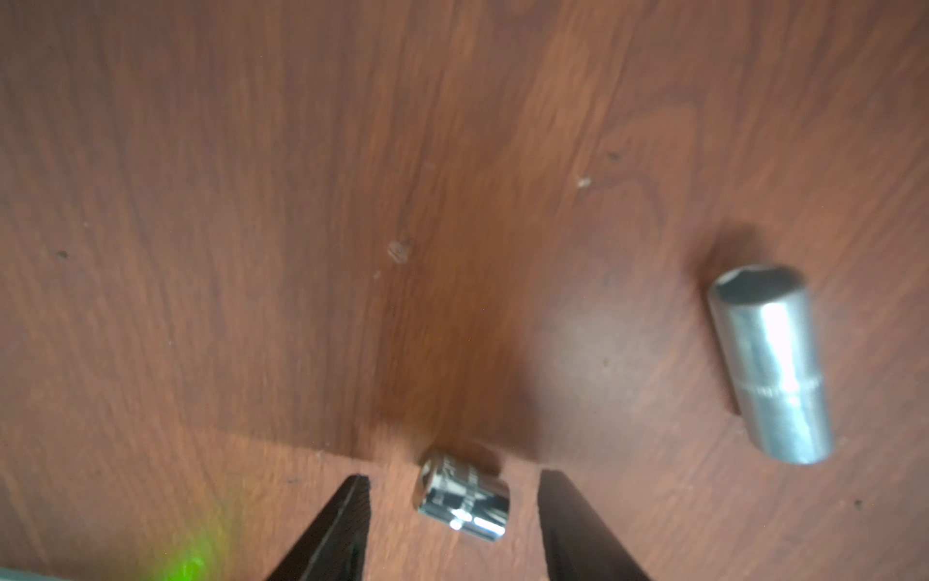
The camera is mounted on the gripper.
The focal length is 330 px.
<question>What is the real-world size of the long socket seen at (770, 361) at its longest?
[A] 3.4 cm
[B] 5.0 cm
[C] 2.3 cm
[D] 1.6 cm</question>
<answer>[B]</answer>
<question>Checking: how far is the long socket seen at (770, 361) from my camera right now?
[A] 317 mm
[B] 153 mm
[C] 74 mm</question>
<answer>[C]</answer>
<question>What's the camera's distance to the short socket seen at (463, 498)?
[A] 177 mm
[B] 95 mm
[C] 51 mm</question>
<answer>[B]</answer>
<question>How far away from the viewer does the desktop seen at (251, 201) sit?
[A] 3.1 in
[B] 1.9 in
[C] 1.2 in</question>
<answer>[A]</answer>
